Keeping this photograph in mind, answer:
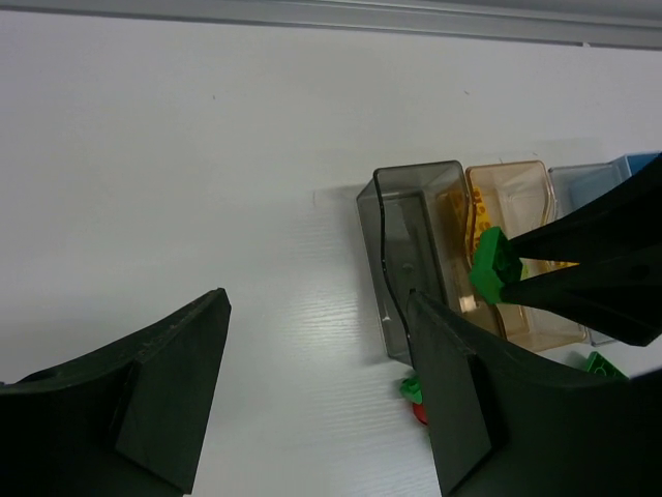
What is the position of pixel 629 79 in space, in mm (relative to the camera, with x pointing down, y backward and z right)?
(-209, -494, 362)

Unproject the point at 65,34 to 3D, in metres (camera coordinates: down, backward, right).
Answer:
(-0.185, -0.348, -0.233)

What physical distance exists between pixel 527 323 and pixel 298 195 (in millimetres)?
257

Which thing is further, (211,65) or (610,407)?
(211,65)

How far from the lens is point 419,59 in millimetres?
428

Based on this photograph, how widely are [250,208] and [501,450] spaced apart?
1.034ft

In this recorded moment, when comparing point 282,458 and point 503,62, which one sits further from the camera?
point 503,62

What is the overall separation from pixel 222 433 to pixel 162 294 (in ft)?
0.397

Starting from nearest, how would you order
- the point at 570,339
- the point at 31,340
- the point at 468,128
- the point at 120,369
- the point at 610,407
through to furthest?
the point at 610,407, the point at 120,369, the point at 31,340, the point at 570,339, the point at 468,128

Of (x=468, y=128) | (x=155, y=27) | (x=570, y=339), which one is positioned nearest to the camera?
(x=570, y=339)

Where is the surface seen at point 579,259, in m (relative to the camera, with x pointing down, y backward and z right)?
(0.007, -0.250, 0.152)

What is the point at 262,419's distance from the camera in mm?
329

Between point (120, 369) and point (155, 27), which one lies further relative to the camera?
point (155, 27)

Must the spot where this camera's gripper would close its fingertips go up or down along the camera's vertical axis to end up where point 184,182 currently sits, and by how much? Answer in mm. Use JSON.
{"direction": "up", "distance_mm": 76}

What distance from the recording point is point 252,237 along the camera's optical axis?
13.95 inches

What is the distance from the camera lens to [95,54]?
13.81 inches

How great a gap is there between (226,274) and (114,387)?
0.899 ft

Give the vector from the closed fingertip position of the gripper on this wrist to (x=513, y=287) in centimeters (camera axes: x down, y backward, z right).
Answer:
(0.5, -9.8, 11.6)

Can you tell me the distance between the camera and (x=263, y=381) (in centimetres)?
33.5

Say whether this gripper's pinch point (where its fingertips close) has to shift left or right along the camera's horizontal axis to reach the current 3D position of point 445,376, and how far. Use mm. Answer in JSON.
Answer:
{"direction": "right", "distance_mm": 34}

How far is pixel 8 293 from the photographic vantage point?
30.4cm

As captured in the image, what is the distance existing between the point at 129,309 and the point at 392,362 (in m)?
0.225

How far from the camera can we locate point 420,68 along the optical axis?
1.398ft

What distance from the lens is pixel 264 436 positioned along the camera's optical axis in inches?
12.88

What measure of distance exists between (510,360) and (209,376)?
9.2cm

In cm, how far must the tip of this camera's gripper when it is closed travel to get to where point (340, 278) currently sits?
21.7

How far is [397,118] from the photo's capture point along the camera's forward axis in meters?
0.409
